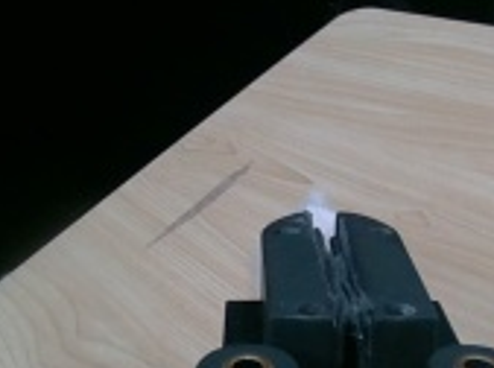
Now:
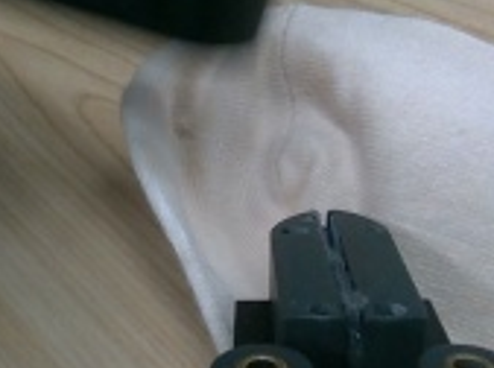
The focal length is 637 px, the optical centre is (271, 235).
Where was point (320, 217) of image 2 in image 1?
moved
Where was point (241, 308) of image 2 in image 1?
on the gripper
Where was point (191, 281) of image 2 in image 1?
out of view
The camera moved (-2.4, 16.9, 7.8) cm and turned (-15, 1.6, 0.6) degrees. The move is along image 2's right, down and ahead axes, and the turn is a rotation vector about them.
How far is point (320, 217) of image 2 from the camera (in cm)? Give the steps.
Match in image 1: it moved, so can't triangulate
Depth by eye ≈ 10.0 cm
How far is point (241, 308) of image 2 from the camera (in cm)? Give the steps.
Match in image 1: it moves with the camera, so can't triangulate
Depth by eye ≈ 8.9 cm
